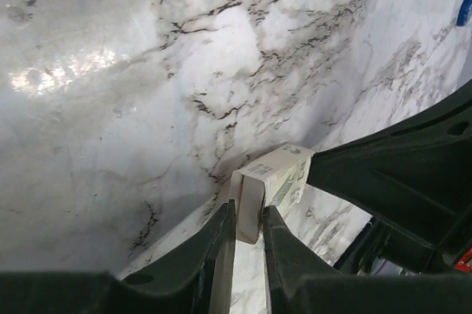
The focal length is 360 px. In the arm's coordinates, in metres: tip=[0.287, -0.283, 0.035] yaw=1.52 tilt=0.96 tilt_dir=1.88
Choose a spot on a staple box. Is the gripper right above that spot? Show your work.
Staple box: pixel (274, 172)
Going straight down, the gripper lands at: (213, 194)
Gap right in the picture ≈ 0.021 m
Gap up in the picture ≈ 0.009 m
Picture right, in the arm's axes = (cos(yaw), sin(yaw)) = (cos(1.52), sin(1.52)) = (0.051, 0.999)
Picture up, in the arm's axes = (-sin(yaw), cos(yaw)) = (-0.999, 0.051)
Move = gap right × picture right + gap up × picture up = 0.021 × (0.051, 0.999) + 0.009 × (-0.999, 0.051) = (-0.008, 0.021) m
New position = tip + move = (0.287, -0.283) + (-0.008, 0.021) = (0.279, -0.262) m
Distance to move = √((-0.008)² + 0.021²) = 0.022 m
Lined up (within 0.02 m)? 0.022 ≥ 0.02, so no
